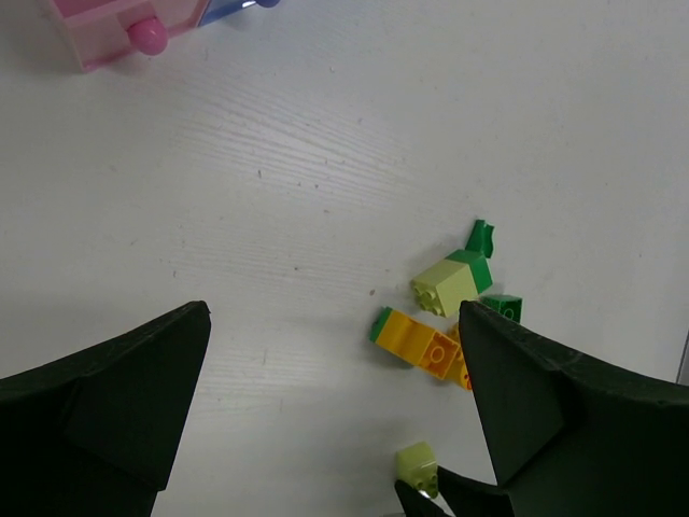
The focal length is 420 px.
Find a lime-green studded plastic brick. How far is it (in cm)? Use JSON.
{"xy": [417, 465], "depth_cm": 38.1}
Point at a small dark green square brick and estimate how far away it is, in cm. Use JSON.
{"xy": [508, 306], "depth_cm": 40.3}
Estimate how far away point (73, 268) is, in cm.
24.9
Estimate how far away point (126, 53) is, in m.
0.244
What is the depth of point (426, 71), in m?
0.344
